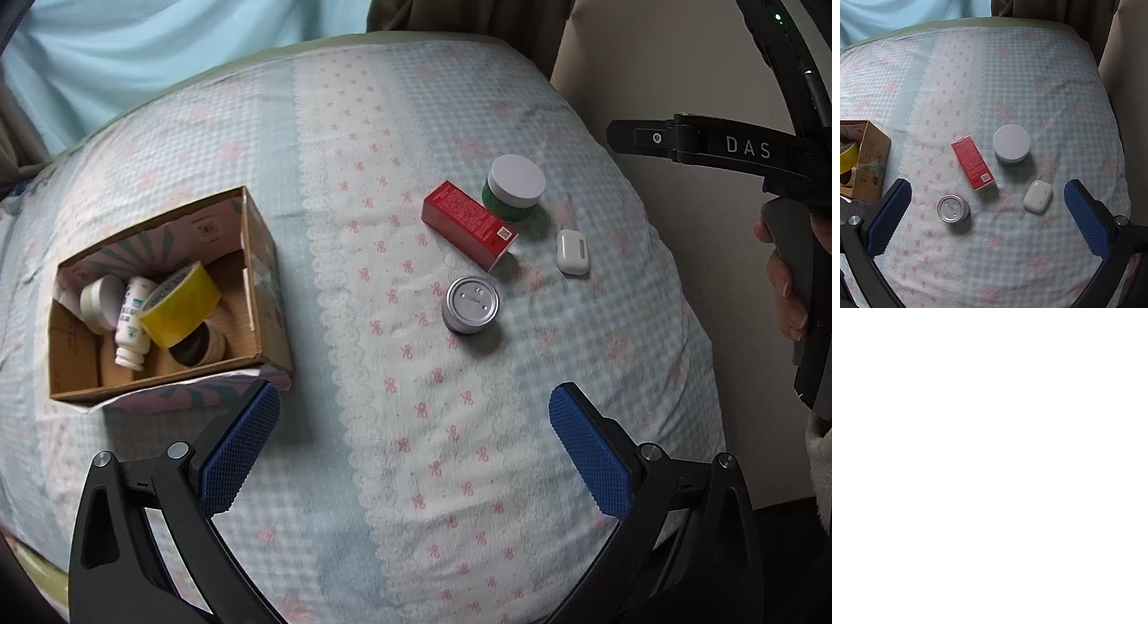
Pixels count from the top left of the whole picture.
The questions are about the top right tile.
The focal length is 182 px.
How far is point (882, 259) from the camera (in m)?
0.273
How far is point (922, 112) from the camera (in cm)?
43.2
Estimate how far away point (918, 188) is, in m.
0.353
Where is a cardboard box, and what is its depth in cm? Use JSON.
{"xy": [872, 155], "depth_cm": 33.3}
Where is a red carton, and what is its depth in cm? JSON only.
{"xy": [973, 162], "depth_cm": 32.7}
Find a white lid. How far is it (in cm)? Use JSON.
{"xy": [1011, 143], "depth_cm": 32.1}
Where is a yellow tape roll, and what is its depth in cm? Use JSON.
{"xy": [842, 159], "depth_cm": 31.7}
